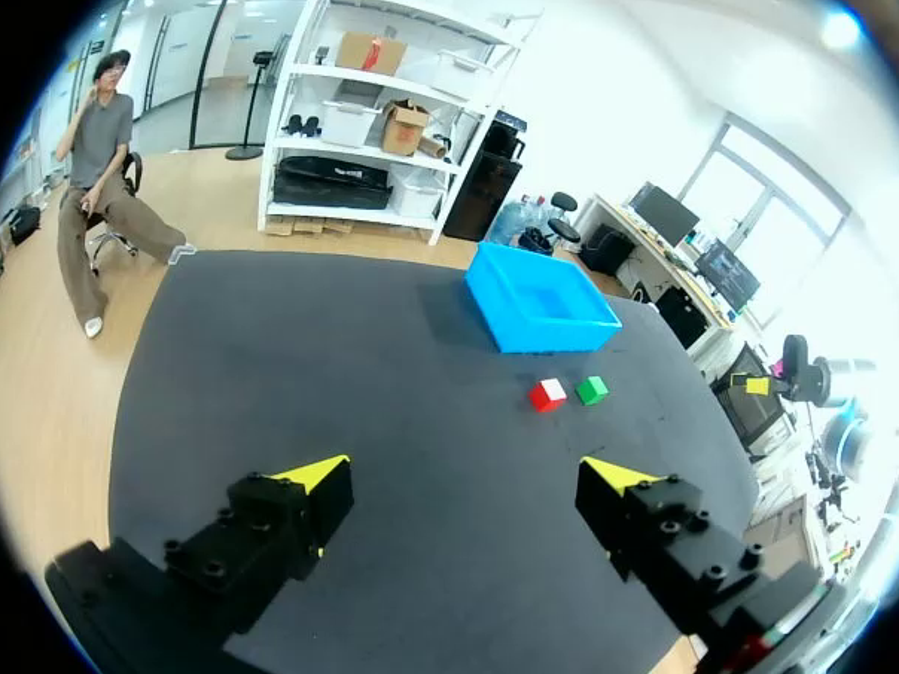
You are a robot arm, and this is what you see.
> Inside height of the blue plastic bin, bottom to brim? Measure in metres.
0.065
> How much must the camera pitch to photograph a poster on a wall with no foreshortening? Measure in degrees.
41
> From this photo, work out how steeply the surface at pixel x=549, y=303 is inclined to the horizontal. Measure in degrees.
3
